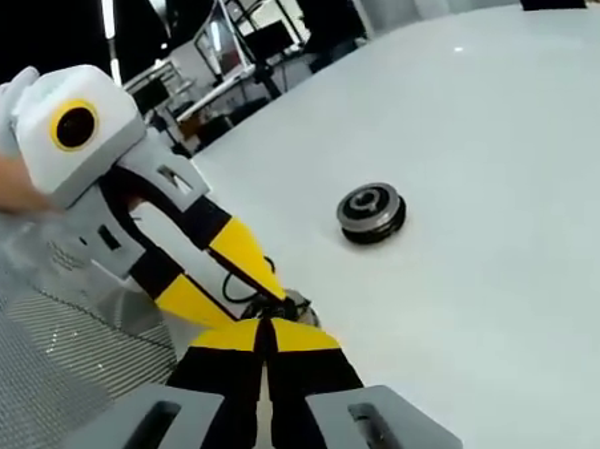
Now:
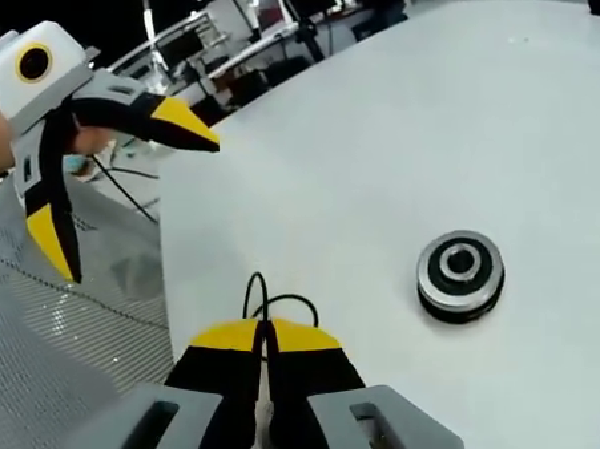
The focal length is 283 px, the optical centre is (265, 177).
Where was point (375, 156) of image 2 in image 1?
[315, 159]
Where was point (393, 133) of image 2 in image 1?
[330, 141]
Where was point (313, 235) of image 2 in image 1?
[268, 217]
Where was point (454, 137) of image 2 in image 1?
[376, 134]
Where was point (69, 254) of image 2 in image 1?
moved
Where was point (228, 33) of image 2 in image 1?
[192, 80]
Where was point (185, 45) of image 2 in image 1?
[151, 95]
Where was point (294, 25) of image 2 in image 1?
[251, 68]
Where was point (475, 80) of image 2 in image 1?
[401, 90]
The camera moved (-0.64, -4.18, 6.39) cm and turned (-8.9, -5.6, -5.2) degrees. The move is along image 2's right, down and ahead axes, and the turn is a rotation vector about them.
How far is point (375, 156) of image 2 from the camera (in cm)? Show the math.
Same point in image 1: (315, 159)
Lens distortion: too large to triangulate
Depth by eye: about 23.0 cm
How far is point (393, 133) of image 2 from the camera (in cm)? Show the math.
Same point in image 1: (330, 141)
Lens distortion: too large to triangulate
Depth by eye: about 24.6 cm
